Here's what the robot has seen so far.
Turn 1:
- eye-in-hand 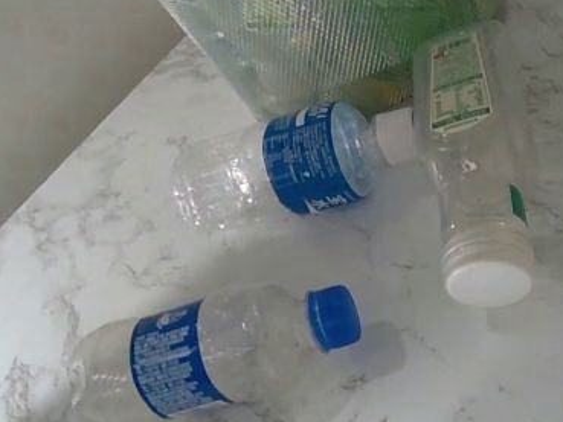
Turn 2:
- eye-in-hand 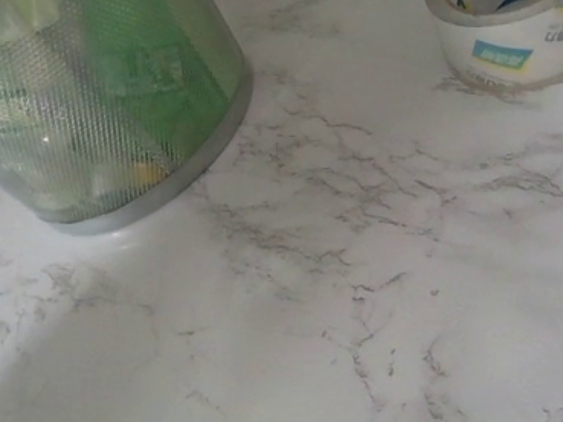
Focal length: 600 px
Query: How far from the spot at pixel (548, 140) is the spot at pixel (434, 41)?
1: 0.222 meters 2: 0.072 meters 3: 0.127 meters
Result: 3
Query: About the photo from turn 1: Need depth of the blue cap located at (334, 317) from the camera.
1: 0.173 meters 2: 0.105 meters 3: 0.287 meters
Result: 3
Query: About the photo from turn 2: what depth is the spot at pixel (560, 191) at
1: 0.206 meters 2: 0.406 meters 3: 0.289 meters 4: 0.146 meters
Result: 3
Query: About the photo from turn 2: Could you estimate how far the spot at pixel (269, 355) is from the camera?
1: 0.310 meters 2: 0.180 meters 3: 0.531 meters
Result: 1
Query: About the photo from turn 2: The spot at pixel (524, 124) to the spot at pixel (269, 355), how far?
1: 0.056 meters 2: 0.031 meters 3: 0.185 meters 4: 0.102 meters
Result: 3
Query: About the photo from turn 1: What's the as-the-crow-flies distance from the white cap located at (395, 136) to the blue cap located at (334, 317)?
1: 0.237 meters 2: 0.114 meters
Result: 2
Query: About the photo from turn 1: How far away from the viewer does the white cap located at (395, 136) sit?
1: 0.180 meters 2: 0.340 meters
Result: 2
